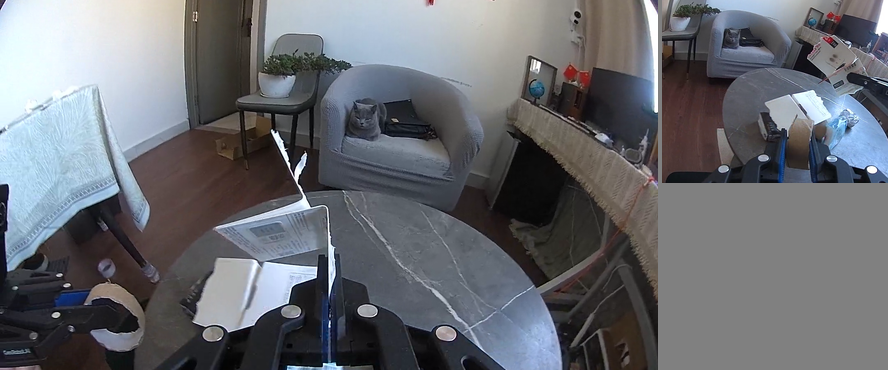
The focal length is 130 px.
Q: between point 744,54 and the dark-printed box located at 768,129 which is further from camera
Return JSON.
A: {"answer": "point 744,54"}
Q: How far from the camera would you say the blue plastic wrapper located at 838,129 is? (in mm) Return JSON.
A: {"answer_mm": 193}
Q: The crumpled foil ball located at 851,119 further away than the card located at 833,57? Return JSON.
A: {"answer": true}
